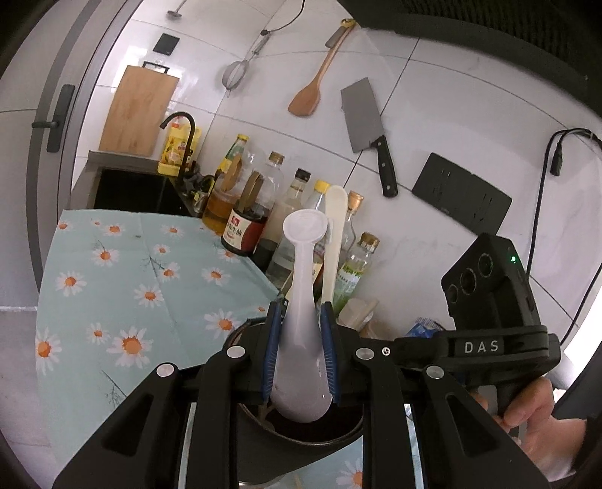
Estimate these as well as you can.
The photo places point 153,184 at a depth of 31.6 in.
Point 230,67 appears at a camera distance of 27.6 in.
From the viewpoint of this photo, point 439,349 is 3.9 in away.
